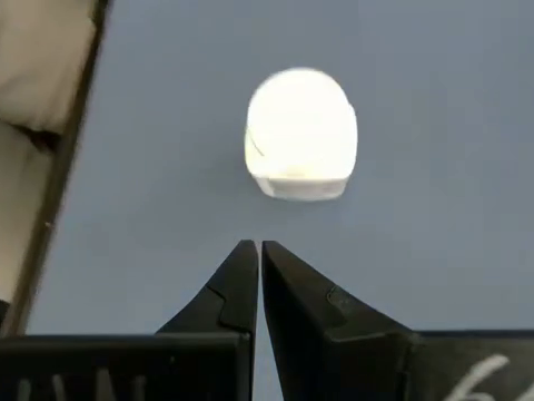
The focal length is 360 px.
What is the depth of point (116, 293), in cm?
22.1
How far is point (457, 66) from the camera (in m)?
0.206
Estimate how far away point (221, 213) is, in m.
0.217
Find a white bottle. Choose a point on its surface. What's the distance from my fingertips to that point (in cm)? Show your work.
Where the fingertips would meet: pixel (267, 260), depth ≈ 10.9 cm
White bottle: pixel (302, 133), depth ≈ 13.8 cm
Forward = object depth − fingertip depth = 13.8 − 10.9 = 2.9 cm
Right of the fingertips ≈ 1.6 cm
Down from the fingertips ≈ -4.3 cm
Distance = √(forward² + right² + down²) = √(2.9² + 1.6² + (-4.3)²) = 5.4 cm
